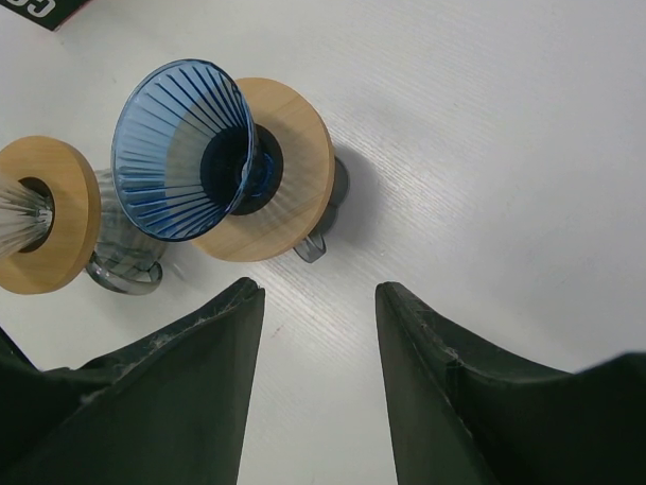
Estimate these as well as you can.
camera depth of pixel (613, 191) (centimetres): 28.3
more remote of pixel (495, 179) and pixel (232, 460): pixel (495, 179)
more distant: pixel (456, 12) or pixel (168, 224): pixel (456, 12)
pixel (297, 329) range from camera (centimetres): 35.3
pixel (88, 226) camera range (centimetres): 29.2
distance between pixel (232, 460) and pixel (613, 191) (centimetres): 29.8
